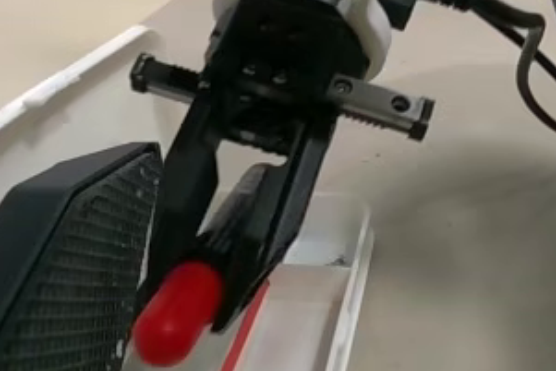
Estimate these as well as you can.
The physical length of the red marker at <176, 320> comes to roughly 33 mm.
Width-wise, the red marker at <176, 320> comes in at 17 mm.
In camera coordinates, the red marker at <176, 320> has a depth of 208 mm.
